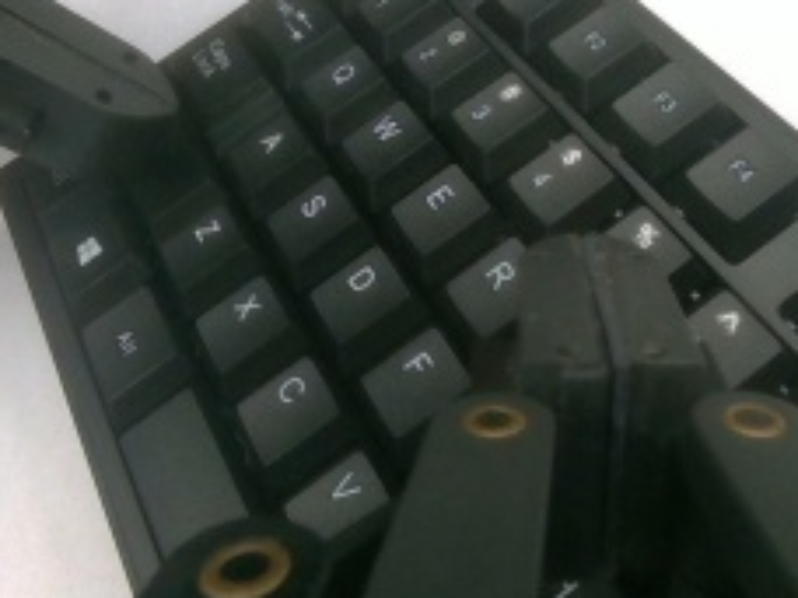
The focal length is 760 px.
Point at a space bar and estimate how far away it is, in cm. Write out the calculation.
Location: (183, 477)
Edges: (138, 489), (218, 453)
Size in the image = sqrt((218 - 138)^2 + (489 - 453)^2) = 88 px
True size ≈ 1.5 cm
Distance = focal length * true size / size in the image = 760 * 1.5 / 88 = 13.0 cm
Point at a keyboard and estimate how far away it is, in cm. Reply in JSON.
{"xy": [449, 106], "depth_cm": 14.1}
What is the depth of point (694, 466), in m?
0.066
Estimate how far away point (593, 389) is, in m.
0.074
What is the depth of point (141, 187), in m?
0.148
